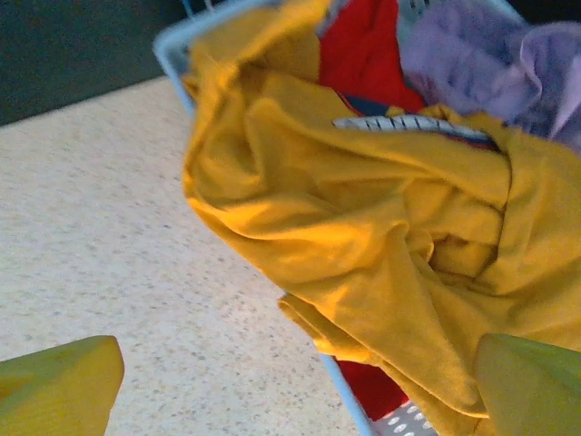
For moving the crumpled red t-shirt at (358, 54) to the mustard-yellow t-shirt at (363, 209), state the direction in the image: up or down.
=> Down.
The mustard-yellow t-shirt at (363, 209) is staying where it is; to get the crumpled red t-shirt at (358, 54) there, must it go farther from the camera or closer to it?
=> Closer.
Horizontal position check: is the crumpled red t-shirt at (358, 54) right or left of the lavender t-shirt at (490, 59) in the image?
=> Left.
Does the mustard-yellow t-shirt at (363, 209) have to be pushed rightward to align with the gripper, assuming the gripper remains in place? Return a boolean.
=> False
